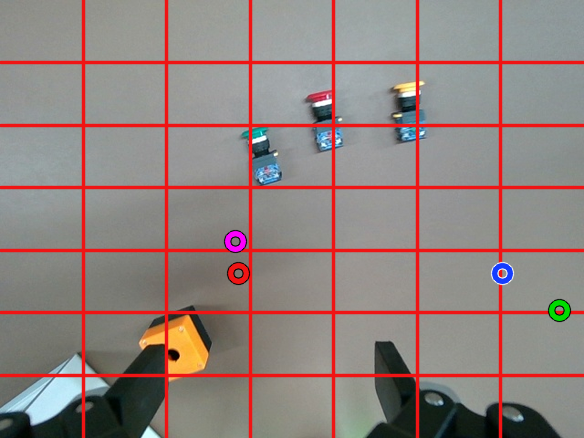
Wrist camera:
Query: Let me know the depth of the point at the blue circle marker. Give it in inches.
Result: 23 inches
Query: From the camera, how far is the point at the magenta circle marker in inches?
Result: 21 inches
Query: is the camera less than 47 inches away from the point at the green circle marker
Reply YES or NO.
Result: YES
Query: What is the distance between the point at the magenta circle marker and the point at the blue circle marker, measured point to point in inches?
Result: 17 inches
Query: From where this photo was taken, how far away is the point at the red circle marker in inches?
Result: 22 inches
